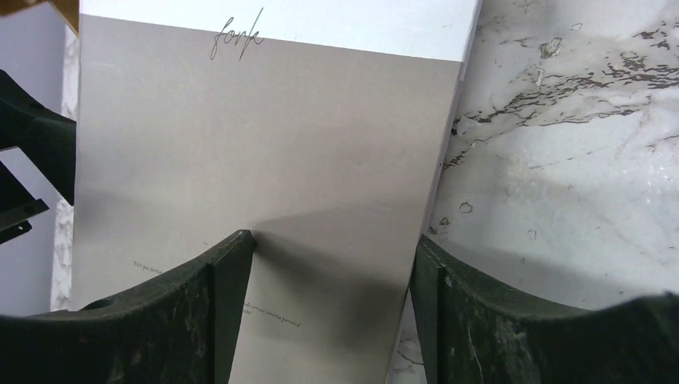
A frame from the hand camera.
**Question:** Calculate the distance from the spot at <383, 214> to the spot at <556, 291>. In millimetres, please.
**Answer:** roughly 74 millimetres

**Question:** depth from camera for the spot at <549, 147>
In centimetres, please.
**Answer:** roughly 13.5 centimetres

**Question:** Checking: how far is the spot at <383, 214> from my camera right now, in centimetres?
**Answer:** roughly 12.8 centimetres

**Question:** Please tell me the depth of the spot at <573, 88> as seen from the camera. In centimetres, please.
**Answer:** roughly 13.1 centimetres

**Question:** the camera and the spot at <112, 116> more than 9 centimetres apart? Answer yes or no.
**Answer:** yes

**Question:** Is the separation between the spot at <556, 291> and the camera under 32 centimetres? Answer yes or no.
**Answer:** yes

